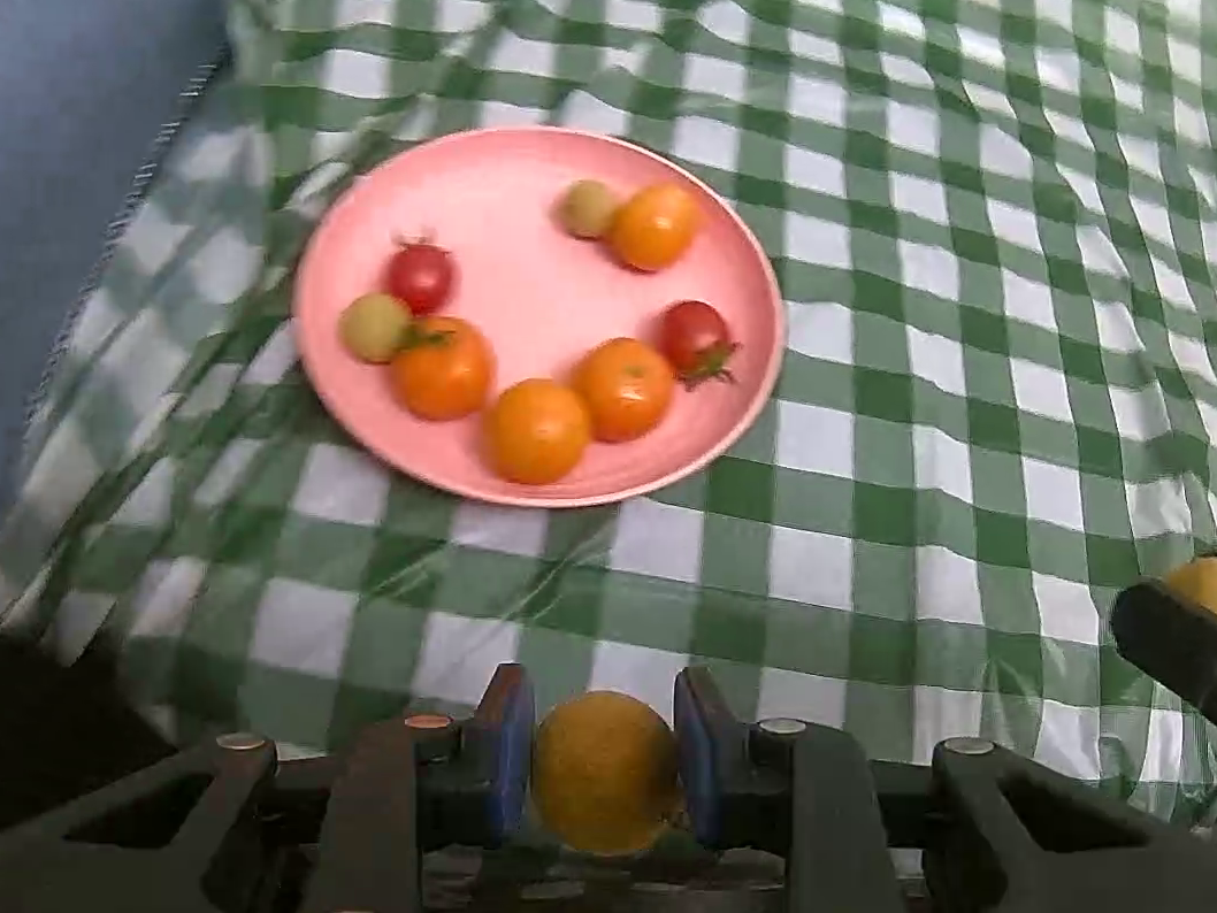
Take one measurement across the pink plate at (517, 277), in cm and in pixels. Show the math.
Actual span ≈ 19.7 cm
Edge pixels: (303, 256), (775, 379)
Span in the image = √((775 − 303)² + (379 − 256)²) = 488 px
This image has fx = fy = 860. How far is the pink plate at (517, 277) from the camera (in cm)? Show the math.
Distance = focal length × actual span / span in the image = 860 × 19.7 / 488 = 34.7 cm
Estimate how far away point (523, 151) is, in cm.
38.3
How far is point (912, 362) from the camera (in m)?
0.375
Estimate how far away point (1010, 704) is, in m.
0.301
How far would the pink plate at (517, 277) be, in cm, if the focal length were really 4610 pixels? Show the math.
Distance = focal length × actual span / span in the image = 4610 × 19.7 / 488 = 186.1 cm
